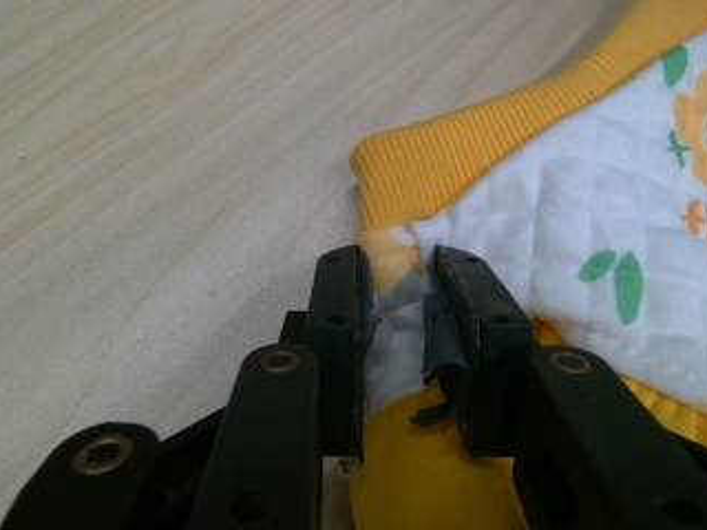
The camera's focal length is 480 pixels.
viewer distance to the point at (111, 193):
121 mm
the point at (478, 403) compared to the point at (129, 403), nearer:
the point at (478, 403)
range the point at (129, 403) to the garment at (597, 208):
103 mm
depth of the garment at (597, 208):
83 mm
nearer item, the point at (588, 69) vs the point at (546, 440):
the point at (546, 440)
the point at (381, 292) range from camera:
90 mm
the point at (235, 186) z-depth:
123 mm
